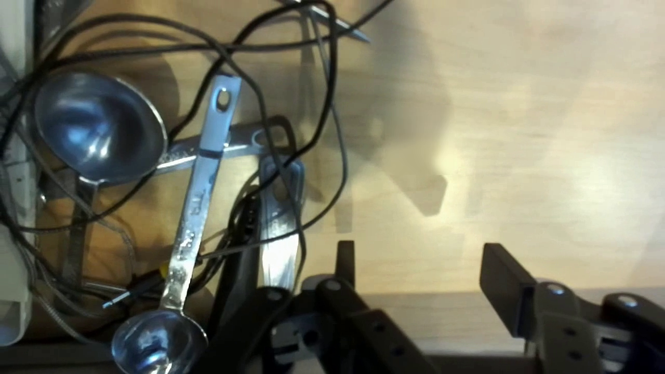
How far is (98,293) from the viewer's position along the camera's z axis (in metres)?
0.173

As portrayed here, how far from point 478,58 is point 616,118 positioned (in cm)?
8.3

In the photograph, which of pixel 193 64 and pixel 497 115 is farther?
pixel 497 115

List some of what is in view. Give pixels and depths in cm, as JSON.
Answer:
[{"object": "larger silver scoop", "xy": [98, 125], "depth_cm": 13.9}, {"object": "measuring spoon", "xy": [195, 217], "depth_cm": 16.0}]

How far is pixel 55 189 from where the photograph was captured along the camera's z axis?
0.155 m

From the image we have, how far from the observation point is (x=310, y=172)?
6.85 inches

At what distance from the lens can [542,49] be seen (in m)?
0.162

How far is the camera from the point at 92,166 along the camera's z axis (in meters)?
0.145

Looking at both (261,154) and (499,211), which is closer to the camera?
(261,154)

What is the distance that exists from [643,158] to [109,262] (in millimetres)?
272

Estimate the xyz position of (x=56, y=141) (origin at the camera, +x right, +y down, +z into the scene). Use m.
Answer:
(-0.100, -0.017, 0.137)

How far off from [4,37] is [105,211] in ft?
0.228

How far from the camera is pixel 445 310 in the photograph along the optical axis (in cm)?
23.0

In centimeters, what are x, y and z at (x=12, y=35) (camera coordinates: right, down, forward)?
(-10.5, -5.0, 12.4)

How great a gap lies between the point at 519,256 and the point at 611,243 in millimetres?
131

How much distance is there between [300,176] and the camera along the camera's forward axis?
6.73 inches

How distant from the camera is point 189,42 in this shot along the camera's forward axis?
14.0cm

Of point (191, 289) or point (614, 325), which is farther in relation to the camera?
point (191, 289)
